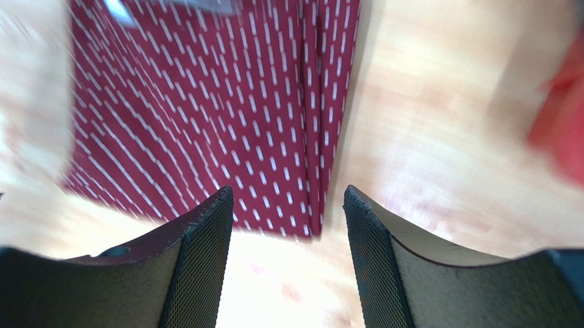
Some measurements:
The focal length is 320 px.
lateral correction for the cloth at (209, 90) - 7 centimetres to the left
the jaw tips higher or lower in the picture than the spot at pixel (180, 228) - higher
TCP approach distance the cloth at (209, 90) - 13 centimetres
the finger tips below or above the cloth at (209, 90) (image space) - below
